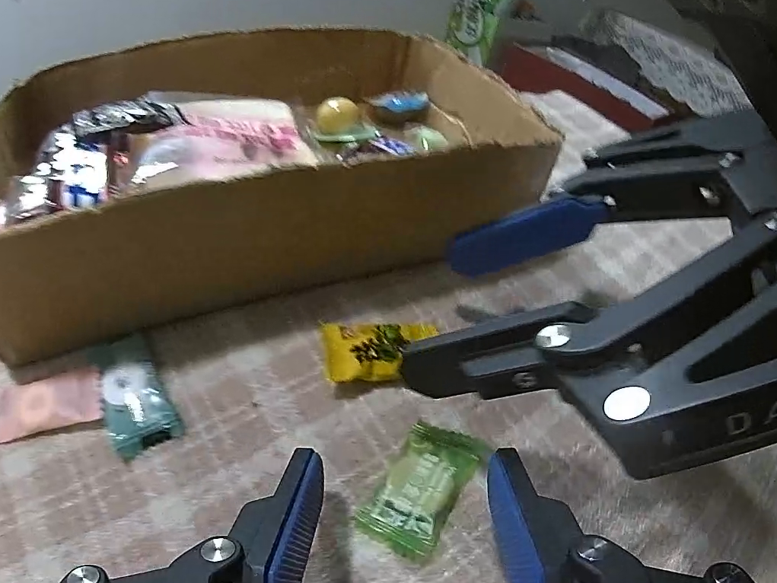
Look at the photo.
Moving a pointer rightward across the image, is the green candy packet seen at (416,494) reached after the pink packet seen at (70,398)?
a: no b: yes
b
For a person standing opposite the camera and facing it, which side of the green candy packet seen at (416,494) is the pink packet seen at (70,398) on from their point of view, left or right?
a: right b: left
a
